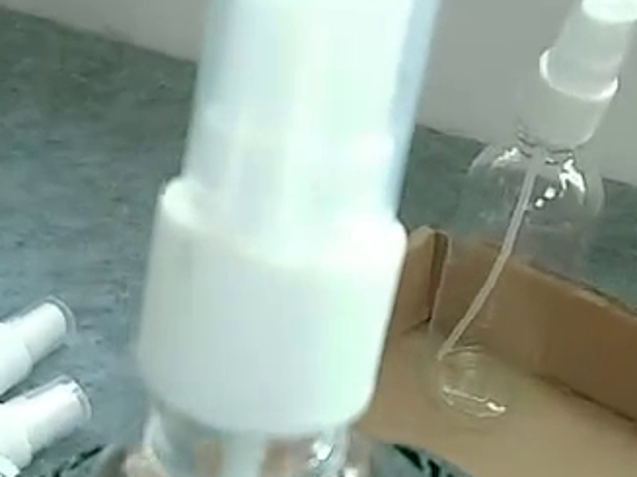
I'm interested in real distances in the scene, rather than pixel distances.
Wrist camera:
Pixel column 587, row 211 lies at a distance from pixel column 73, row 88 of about 305 millimetres.
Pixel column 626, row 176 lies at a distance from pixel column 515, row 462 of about 217 millimetres.
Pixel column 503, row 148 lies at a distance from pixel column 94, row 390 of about 154 millimetres.
